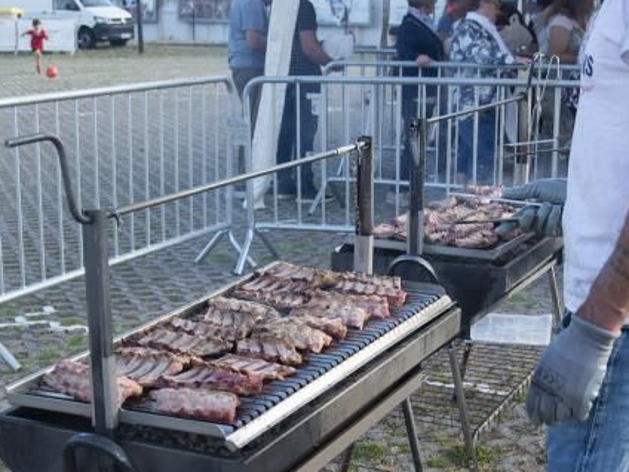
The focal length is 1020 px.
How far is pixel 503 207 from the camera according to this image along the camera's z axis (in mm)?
4710

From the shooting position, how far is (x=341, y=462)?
3.81m

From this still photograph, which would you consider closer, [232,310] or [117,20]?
[232,310]

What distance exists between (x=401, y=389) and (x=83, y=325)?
141 inches

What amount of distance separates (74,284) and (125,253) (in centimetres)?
49

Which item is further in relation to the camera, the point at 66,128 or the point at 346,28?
the point at 346,28

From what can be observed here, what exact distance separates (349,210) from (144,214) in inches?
64.2

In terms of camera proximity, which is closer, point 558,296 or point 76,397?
point 76,397

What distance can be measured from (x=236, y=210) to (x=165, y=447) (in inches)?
245

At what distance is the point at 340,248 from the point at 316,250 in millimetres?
3724

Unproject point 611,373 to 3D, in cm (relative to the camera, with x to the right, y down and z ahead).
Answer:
(59, 27, 196)

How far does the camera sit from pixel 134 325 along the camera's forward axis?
622 cm

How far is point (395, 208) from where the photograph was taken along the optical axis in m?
8.89

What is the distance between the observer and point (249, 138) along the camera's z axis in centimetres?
742

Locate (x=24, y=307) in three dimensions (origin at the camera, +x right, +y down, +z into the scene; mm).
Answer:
(-1783, 449, 6660)

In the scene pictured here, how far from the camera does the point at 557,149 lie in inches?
258

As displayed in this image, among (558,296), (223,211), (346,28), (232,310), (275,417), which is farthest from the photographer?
(346,28)

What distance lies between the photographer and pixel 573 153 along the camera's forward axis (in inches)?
81.1

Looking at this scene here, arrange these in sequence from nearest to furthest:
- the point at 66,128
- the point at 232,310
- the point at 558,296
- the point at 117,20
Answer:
the point at 232,310, the point at 558,296, the point at 66,128, the point at 117,20

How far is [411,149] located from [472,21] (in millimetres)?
5897

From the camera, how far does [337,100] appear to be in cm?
1256

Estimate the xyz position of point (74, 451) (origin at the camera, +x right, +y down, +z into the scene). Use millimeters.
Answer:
(-528, 483, 2374)

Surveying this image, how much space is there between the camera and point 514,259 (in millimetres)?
4043
